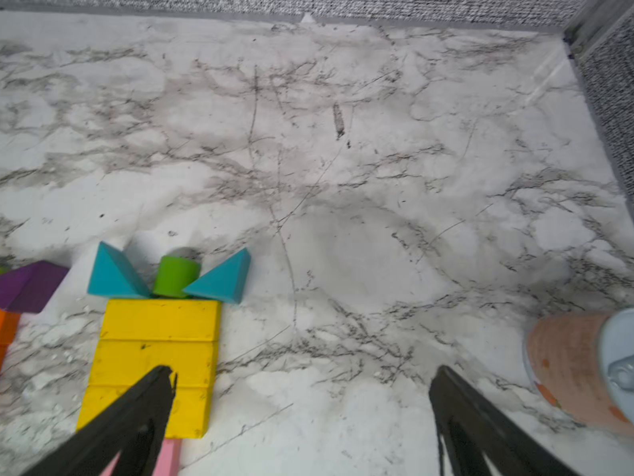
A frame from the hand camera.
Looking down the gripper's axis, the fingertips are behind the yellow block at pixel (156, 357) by 0.08 metres.
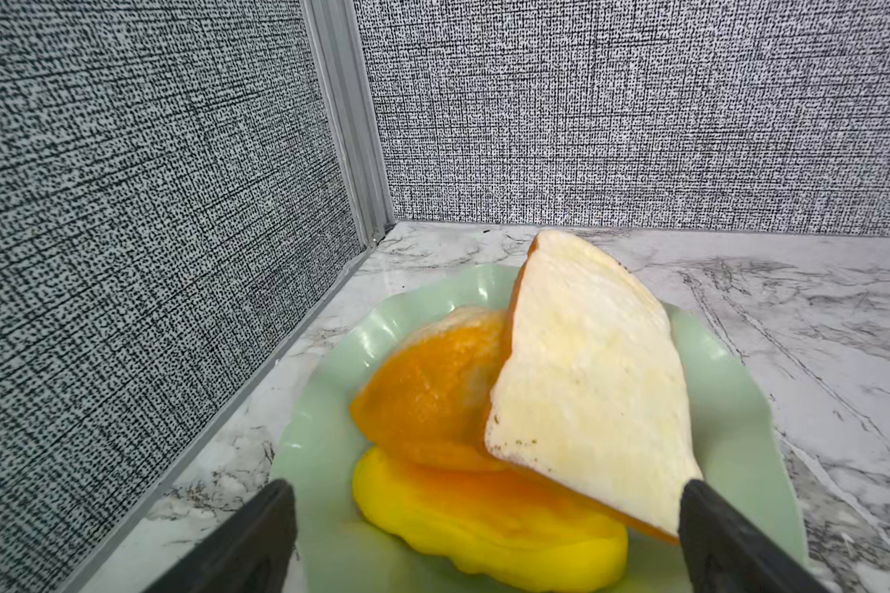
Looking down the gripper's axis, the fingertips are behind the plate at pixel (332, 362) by 0.11 metres.
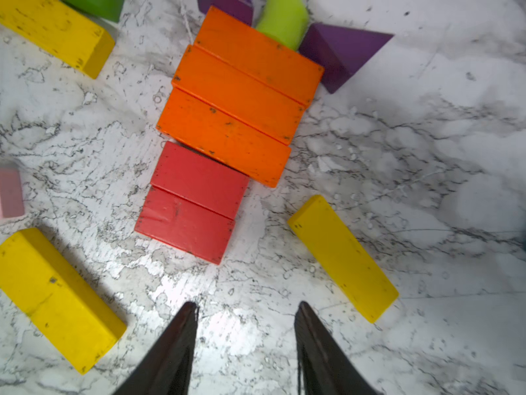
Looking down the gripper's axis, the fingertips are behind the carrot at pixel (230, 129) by 0.09 metres.
